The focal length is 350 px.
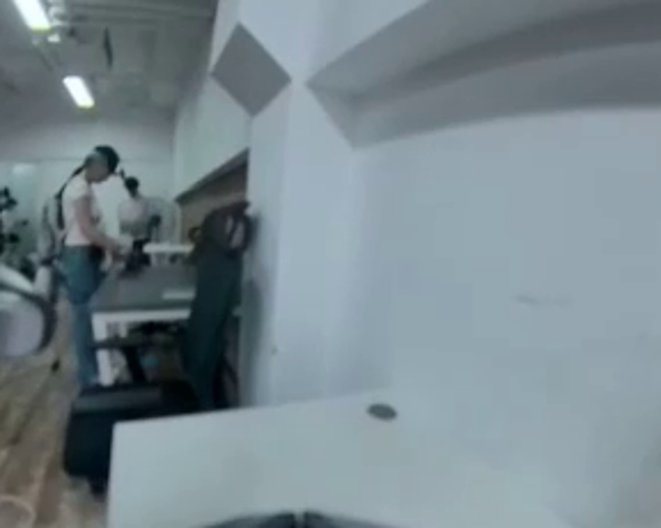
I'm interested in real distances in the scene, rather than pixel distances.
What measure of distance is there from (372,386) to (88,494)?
4.383 feet

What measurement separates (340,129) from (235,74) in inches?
15.42

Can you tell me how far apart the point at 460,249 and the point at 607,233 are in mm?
266

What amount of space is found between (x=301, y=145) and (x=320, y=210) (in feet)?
0.575

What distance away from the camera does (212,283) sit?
1050 millimetres

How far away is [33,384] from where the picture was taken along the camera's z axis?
1851 mm

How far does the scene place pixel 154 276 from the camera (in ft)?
6.507

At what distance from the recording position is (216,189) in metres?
3.043

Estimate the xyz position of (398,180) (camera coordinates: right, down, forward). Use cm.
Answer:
(15.5, -19.4, 80.7)

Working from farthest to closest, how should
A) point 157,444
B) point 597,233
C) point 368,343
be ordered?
point 368,343, point 157,444, point 597,233

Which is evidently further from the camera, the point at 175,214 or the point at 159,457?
the point at 175,214

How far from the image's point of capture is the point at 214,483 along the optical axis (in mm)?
398

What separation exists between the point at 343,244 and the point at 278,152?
1.012ft

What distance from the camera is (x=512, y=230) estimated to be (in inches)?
21.35

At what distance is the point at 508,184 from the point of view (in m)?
0.552

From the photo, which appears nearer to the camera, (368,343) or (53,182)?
(368,343)

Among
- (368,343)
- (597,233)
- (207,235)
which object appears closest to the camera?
(597,233)

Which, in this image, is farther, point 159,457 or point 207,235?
point 207,235

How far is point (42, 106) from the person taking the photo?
479.4cm

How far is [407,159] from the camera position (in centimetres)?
78.1

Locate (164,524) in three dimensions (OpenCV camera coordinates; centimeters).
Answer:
(-20.2, 30.8, 30.8)

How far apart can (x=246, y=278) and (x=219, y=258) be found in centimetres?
16.9

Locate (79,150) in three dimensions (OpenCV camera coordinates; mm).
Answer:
(-4305, -2217, 5248)
